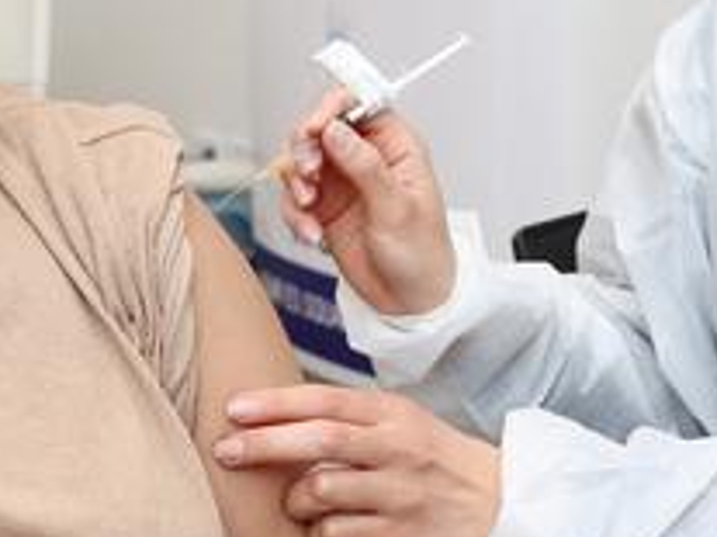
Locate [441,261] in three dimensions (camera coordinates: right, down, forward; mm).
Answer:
(57, -5, 1470)

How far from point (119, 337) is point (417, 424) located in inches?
7.7

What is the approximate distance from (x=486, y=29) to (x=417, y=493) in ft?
7.41

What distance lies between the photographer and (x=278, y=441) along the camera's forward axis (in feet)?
4.18

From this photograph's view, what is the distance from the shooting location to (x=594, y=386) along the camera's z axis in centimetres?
151

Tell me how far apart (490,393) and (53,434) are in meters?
0.41

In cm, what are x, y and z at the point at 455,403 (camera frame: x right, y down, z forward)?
(7, 9, 151)

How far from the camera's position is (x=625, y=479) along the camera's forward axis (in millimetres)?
1281

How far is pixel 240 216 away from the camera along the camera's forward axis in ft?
14.4

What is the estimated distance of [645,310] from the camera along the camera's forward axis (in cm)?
154

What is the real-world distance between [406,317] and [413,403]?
0.08m

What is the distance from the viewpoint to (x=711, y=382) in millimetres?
1541

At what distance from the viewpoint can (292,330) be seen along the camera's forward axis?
3.91 meters

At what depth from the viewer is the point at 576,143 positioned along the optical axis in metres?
3.62

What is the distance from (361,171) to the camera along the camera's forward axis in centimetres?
145

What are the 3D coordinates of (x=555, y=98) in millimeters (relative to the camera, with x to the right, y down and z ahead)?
(329, -283, 3581)

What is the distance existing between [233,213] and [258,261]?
32 cm

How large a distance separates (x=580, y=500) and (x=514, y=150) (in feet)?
7.45
